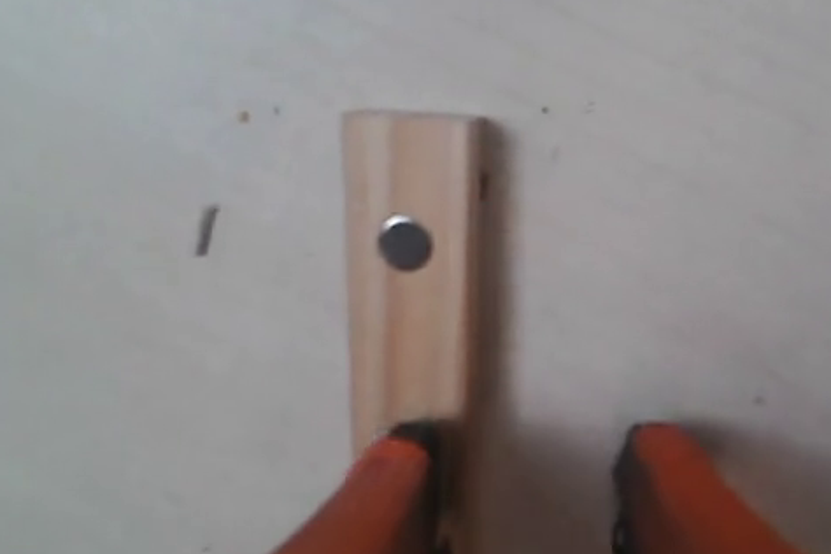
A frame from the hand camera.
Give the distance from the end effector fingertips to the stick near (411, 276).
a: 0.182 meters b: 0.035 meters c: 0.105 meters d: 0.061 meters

b

